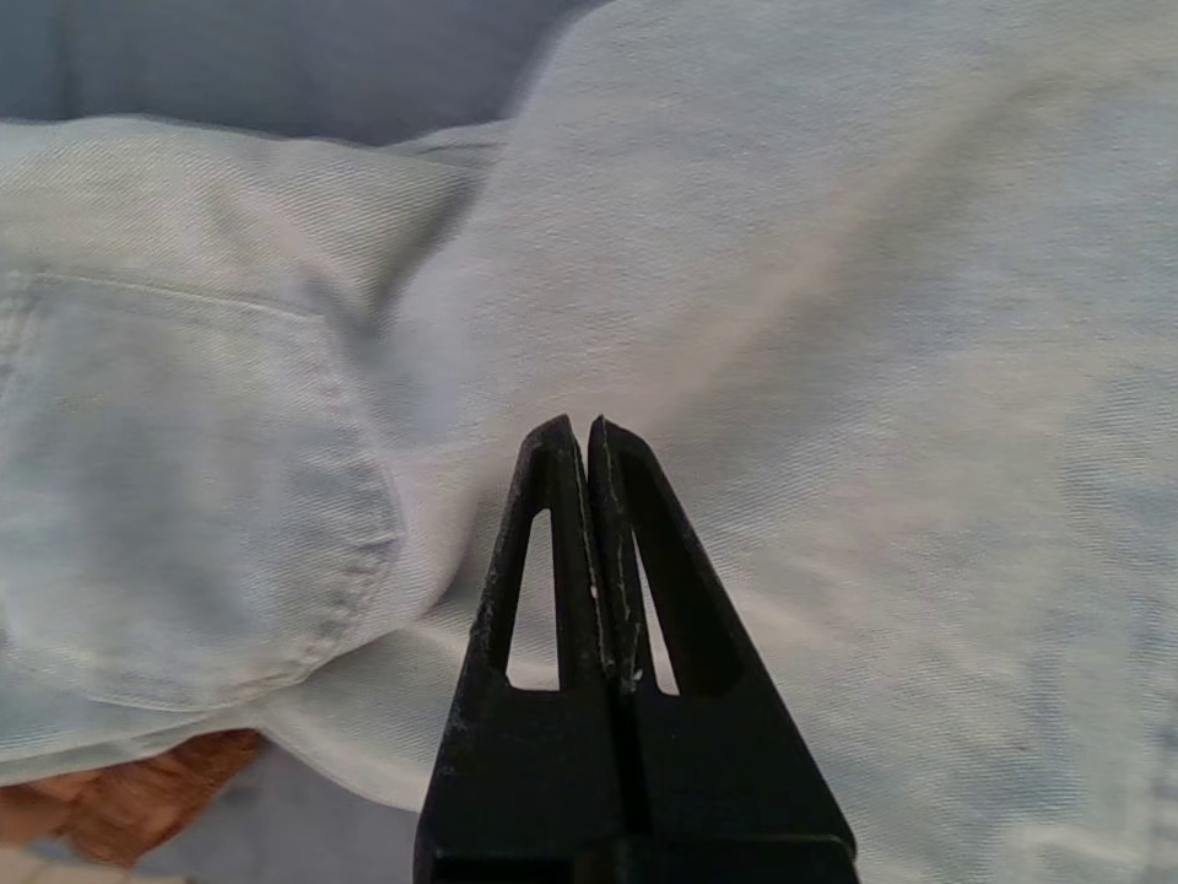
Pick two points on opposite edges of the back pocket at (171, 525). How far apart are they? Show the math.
Actual size ~ 12.4 cm
Edge pixels: (147, 706), (202, 295)
Size in pixels = sqrt((202 - 147)**2 + (706 - 295)**2) = 415 px
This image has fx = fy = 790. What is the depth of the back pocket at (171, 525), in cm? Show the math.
Depth = focal length * actual size / size in pixels = 790 * 12.4 / 415 = 23.6 cm
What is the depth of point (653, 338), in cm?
19.1
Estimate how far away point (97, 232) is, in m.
0.232
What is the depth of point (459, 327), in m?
0.206
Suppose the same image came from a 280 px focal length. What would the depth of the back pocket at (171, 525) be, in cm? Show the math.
Depth = focal length * actual size / size in pixels = 280 * 12.4 / 415 = 8.4 cm
